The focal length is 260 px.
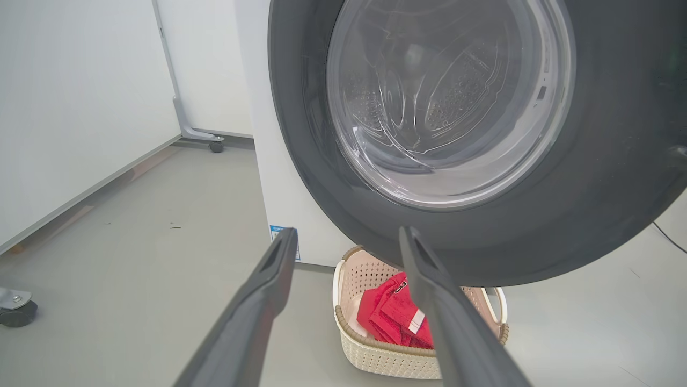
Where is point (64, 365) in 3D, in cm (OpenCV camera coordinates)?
(-45.3, 28.9, 39.1)

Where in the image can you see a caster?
(15, 312)

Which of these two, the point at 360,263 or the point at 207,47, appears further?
the point at 207,47

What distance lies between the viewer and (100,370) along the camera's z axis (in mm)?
397

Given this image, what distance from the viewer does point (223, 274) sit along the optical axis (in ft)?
1.881

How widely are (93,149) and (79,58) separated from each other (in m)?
0.246

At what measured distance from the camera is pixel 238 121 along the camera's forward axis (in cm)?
103.5

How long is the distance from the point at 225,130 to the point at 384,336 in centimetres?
96.2

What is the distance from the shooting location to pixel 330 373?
17.65 inches

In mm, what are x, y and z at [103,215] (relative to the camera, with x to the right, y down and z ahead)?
(-617, 72, 653)

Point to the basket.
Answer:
(387, 360)

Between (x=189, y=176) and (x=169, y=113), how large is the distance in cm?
34.1

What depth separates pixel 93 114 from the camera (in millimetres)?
710

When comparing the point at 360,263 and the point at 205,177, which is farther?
the point at 205,177

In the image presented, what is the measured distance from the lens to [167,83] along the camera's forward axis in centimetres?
95.1

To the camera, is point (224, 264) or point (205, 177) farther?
point (205, 177)

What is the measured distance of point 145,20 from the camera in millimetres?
810

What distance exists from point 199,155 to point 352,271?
0.756 metres

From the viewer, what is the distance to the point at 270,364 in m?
0.443
